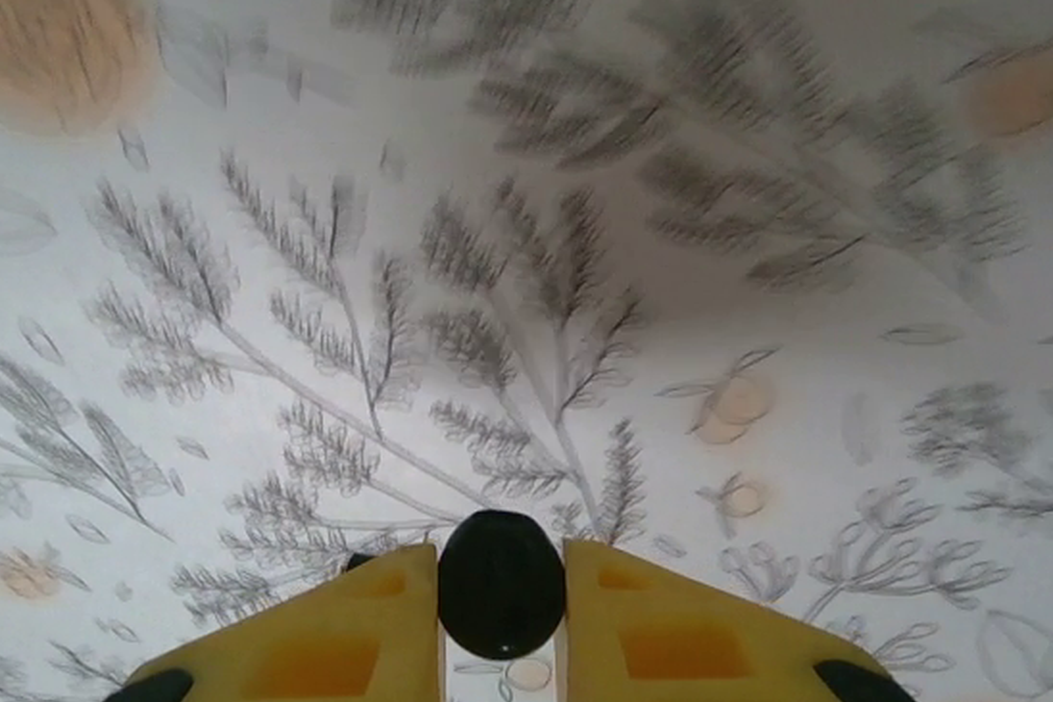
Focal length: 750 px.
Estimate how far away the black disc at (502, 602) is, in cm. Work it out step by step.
Actual size ≈ 1.6 cm
Opposite edges: (502, 512), (502, 658)
Size in the image = 658 - 512 = 146 px
Depth = focal length · actual size / size in the image = 750 · 1.6 / 146 = 8.2 cm
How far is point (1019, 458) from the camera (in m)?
0.13
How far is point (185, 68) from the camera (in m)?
0.11
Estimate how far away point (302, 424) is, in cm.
12.6
